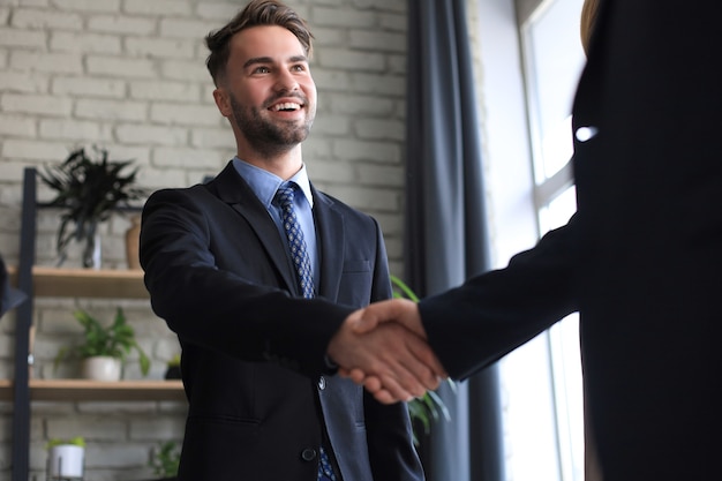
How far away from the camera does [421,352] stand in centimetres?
170

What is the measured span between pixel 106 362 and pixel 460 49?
1752mm

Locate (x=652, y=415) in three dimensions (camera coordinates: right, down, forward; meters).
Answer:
(0.28, 0.17, 1.01)

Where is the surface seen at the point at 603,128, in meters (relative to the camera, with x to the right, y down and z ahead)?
(0.26, -0.12, 1.13)

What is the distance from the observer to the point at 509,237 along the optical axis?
400 centimetres

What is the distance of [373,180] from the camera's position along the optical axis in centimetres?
421

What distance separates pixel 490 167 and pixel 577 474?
1.21 metres

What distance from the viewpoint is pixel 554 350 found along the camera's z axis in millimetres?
3854

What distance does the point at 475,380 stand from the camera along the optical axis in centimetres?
352

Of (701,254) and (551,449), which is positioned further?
(551,449)

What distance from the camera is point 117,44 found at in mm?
4207

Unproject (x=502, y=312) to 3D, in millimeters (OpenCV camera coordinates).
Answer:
(200, 101, 1470)

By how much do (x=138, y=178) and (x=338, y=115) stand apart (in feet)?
2.82

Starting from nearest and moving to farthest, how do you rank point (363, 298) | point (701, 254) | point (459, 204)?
point (701, 254)
point (363, 298)
point (459, 204)

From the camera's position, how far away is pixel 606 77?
1.14 metres

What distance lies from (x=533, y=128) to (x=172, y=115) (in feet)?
4.75

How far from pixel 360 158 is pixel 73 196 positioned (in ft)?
3.88

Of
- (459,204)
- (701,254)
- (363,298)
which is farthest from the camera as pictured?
(459,204)

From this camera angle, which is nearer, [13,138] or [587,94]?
[587,94]

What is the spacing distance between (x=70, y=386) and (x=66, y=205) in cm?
67

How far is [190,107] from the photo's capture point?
4152 mm

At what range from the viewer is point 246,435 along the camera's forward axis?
67.7 inches

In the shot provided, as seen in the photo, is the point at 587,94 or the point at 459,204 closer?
the point at 587,94
